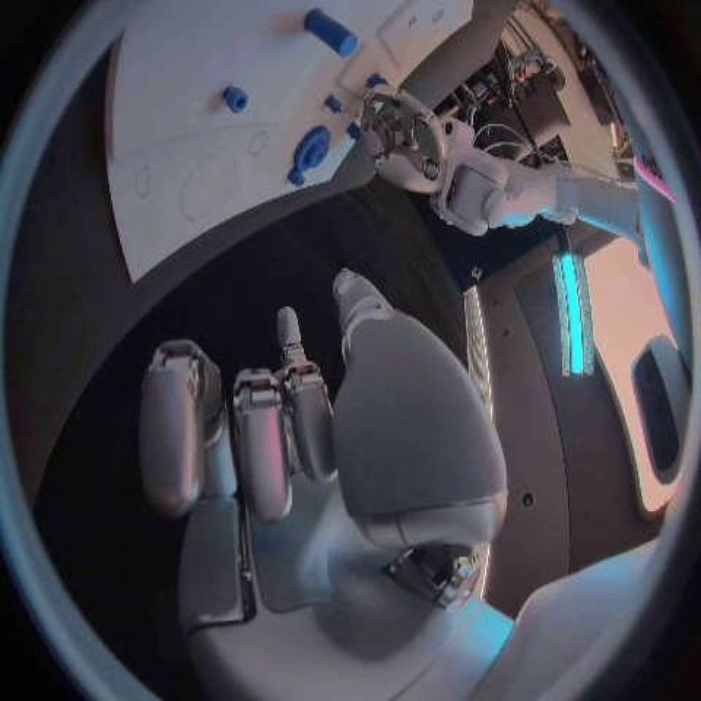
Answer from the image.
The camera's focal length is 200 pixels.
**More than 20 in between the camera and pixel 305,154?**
no

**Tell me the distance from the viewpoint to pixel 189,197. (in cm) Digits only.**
12.6

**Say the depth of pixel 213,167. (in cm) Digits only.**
12.6

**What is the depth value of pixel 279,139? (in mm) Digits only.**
168

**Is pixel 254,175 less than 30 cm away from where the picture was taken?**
yes

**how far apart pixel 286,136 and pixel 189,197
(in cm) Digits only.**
12.5

